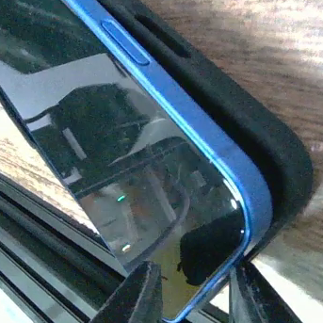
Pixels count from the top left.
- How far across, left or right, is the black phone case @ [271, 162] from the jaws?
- Right: 0.7 inches
